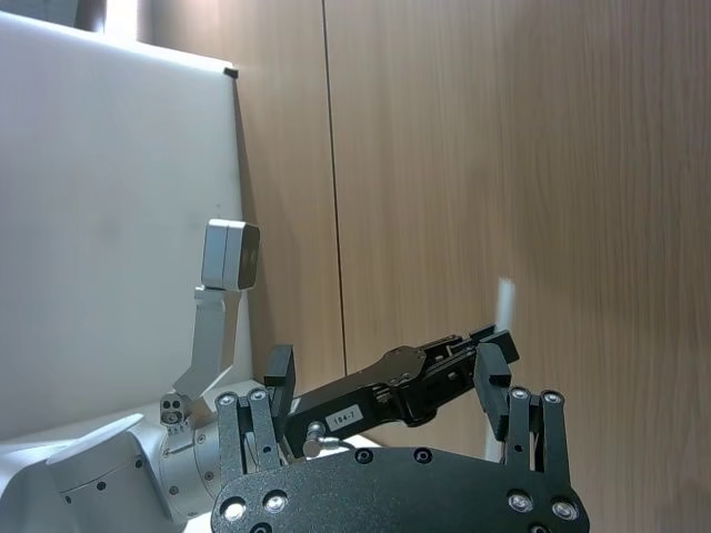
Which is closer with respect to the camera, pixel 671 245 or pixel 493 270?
pixel 671 245

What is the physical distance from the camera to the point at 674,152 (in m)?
0.308

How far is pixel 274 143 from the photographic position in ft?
2.607

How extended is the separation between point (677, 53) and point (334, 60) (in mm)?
436

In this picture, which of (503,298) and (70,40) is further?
(70,40)

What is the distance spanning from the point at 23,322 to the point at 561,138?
77.8 centimetres

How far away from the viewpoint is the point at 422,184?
0.511 metres

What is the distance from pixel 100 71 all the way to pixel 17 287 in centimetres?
37.5

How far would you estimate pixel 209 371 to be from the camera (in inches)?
10.99

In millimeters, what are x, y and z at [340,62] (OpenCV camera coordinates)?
(-24, -288, 613)

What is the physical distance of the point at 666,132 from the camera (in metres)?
0.311

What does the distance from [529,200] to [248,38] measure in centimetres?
68.7

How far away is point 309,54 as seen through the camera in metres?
0.672

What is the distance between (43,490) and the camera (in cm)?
24.7

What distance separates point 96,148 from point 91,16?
630mm

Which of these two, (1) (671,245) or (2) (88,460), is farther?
(1) (671,245)

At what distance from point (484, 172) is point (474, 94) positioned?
80mm

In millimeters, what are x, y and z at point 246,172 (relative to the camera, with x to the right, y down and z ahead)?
(-233, -196, 910)

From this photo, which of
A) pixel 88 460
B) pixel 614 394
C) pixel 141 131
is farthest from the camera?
pixel 141 131

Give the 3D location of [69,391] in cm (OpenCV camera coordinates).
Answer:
(-47.6, 20.7, 71.4)

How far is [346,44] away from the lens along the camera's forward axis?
1.969 ft

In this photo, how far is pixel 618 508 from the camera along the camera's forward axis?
14.31 inches

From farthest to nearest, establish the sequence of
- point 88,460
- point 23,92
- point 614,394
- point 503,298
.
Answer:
1. point 23,92
2. point 503,298
3. point 614,394
4. point 88,460
